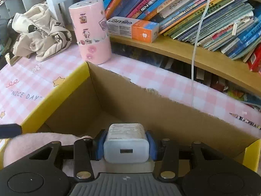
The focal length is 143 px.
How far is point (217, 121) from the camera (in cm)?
12.0
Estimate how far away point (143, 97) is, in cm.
16.6
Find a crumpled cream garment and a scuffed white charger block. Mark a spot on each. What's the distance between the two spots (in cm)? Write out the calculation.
Crumpled cream garment: pixel (40, 31), depth ≈ 40.5 cm
Scuffed white charger block: pixel (126, 144), depth ≈ 11.0 cm
Gap in the image plane ≈ 41.6 cm
Depth gap = 40.5 - 11.0 = 29.5 cm
Straight-line distance = √(gap in the image plane² + depth gap²) = √(41.6² + 29.5²) = 51.0 cm
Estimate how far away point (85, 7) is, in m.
0.249
